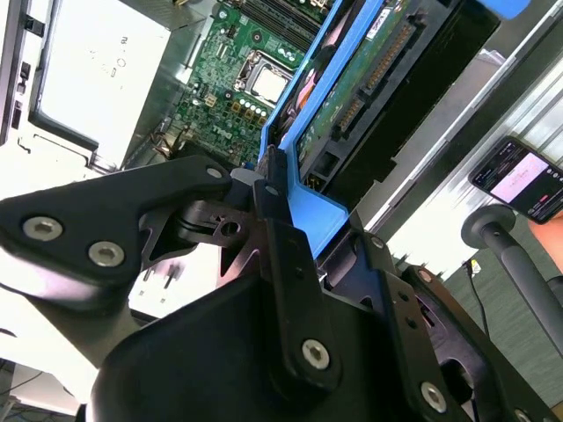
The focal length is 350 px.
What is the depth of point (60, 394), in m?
1.969
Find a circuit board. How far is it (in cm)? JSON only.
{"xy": [243, 61], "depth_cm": 40.3}
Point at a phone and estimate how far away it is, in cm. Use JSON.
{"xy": [515, 175], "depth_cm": 48.3}
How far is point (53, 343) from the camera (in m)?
0.064
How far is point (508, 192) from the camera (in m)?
0.499
